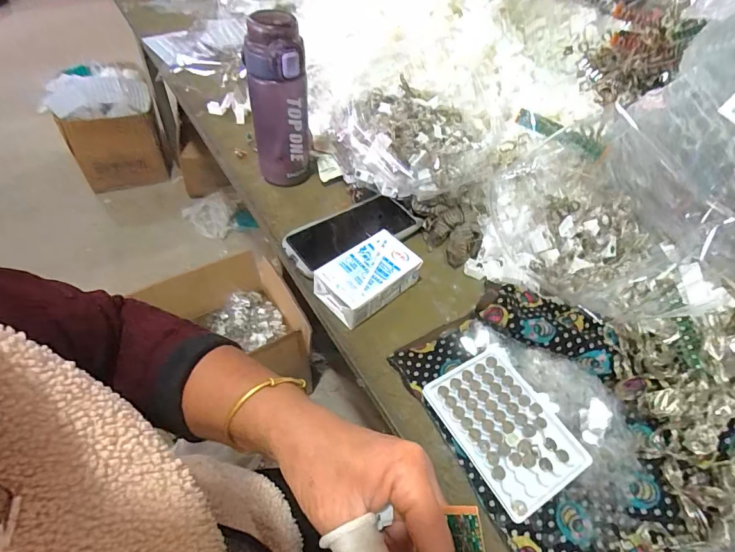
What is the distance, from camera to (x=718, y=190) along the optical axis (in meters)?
0.396

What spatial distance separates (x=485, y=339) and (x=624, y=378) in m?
0.136

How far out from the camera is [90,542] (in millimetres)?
197

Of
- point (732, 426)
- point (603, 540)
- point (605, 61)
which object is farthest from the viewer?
point (605, 61)

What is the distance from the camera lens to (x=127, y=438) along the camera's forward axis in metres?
0.213

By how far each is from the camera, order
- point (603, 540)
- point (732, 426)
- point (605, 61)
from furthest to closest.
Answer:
point (605, 61) → point (732, 426) → point (603, 540)

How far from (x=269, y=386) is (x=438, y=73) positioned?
52.7 cm

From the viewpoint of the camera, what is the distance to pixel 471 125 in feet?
1.862

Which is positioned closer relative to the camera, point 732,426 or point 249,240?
point 732,426

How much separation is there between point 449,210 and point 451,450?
0.991ft

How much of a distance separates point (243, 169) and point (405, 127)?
9.89 inches

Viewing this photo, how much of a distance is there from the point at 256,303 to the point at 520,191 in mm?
721

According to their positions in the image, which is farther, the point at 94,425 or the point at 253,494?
the point at 253,494

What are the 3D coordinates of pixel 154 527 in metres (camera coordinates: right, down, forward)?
(-0.114, 0.134, 0.214)

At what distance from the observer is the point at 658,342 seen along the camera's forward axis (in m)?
0.384

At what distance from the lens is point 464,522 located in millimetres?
208

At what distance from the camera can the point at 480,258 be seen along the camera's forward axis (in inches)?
19.91

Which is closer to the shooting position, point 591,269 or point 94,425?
point 94,425

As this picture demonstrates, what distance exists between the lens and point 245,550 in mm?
340

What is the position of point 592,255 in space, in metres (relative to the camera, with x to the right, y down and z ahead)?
(0.255, -0.023, 0.454)

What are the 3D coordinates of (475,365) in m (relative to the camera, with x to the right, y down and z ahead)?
(0.108, 0.089, 0.402)

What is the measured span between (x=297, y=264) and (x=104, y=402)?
28.5cm

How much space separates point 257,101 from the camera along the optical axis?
0.531 m
